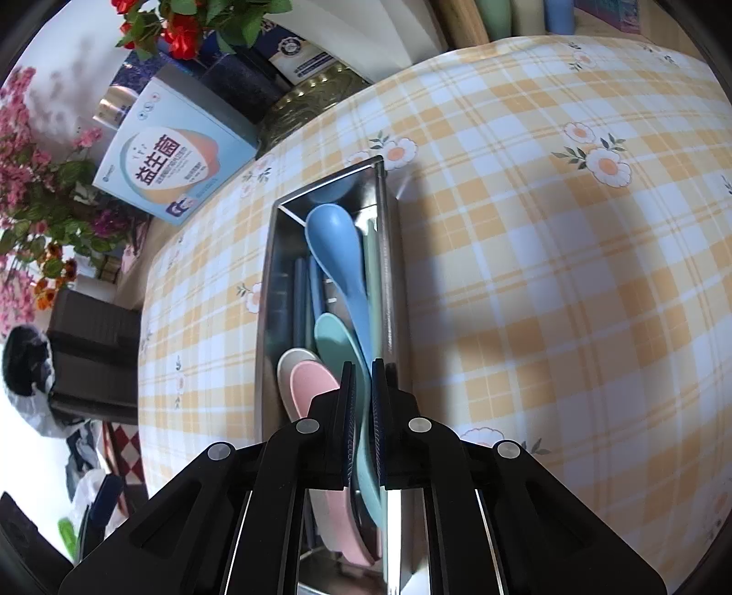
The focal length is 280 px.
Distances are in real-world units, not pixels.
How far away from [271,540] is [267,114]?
581mm

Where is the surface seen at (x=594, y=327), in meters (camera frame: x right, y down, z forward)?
(0.126, 0.013, 0.114)

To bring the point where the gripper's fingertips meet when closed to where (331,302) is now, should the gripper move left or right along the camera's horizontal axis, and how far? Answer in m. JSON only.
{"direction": "left", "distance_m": 0.022}

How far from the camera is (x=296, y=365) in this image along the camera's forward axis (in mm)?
152

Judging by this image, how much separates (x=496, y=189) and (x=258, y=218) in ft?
0.774

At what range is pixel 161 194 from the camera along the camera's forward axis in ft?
1.351

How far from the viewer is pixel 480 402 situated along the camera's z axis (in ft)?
0.447

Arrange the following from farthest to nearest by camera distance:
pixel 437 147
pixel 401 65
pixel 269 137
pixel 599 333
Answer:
pixel 269 137 → pixel 401 65 → pixel 437 147 → pixel 599 333

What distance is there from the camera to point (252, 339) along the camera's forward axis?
23.5cm

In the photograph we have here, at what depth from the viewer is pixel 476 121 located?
0.602ft

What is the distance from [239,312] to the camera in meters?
0.256

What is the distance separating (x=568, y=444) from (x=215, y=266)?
367 millimetres

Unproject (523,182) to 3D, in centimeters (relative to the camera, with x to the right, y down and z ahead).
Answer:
(10.9, -8.1, 15.4)

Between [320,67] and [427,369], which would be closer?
[427,369]

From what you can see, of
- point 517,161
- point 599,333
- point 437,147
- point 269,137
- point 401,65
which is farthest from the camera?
point 269,137

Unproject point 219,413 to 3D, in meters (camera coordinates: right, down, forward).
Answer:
(-0.137, 0.106, 0.235)

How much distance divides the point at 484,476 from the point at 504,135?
220 mm

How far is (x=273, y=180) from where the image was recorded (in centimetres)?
29.5

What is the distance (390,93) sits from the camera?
0.772 feet

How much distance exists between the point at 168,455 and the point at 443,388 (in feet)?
1.209

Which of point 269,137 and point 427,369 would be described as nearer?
point 427,369

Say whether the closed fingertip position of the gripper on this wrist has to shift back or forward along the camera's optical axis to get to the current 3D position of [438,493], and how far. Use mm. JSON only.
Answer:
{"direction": "back", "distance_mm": 78}

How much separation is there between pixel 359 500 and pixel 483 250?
0.541 feet

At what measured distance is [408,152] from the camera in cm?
20.8

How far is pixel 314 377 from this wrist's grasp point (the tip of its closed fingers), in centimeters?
3.1

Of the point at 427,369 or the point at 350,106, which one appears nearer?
the point at 427,369

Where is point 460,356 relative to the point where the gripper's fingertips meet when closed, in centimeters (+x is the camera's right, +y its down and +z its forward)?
(5.5, -0.7, 2.0)
